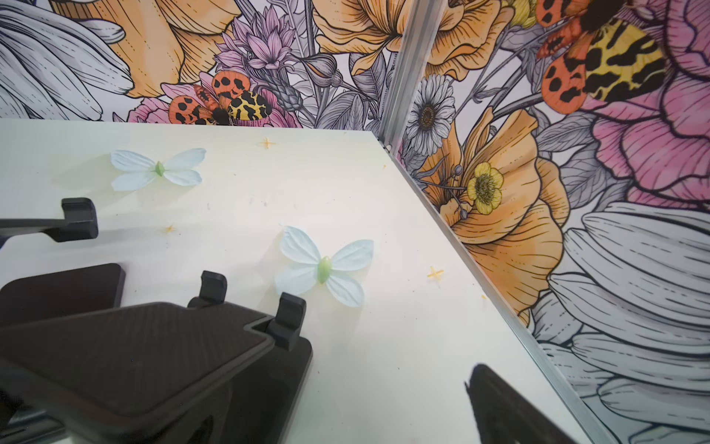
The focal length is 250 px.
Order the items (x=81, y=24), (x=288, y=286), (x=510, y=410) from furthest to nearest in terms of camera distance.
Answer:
(x=81, y=24) → (x=288, y=286) → (x=510, y=410)

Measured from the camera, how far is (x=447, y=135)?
15.48 inches

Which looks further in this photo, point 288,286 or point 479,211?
point 479,211

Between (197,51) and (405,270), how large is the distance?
398 millimetres

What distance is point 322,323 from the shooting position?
0.218 m

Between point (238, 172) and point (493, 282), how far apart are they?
37.1cm

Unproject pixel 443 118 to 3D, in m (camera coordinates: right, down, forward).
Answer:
(0.152, -0.170, 0.398)

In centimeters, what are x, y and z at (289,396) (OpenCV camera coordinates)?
(-4.1, 10.7, 17.4)

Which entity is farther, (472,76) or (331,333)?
(472,76)

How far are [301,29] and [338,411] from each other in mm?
448

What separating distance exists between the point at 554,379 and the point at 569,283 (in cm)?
8.8

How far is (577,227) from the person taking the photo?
0.244m

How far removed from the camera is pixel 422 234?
0.324 metres

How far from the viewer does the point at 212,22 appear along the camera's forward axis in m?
0.334

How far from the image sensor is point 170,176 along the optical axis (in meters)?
0.303

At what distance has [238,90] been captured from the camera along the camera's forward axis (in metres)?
0.398

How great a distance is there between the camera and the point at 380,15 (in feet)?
1.276

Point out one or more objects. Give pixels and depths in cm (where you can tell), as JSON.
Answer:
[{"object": "printed butterfly", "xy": [324, 266], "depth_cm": 25.8}, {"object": "pale tabletop", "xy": [385, 214], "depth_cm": 33.0}, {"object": "black phone stand", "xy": [153, 354]}]
